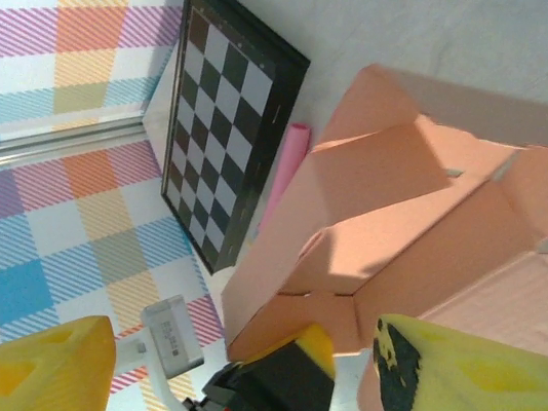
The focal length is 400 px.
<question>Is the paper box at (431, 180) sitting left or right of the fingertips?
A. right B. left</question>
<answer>A. right</answer>
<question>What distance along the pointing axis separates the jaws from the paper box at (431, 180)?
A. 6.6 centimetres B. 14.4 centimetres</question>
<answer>A. 6.6 centimetres</answer>
